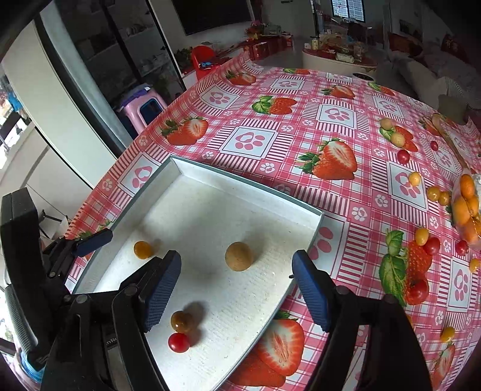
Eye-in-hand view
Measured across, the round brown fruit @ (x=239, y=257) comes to 0.026 metres.
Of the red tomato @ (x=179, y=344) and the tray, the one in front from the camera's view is the red tomato.
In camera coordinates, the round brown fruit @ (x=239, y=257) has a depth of 0.157 metres.
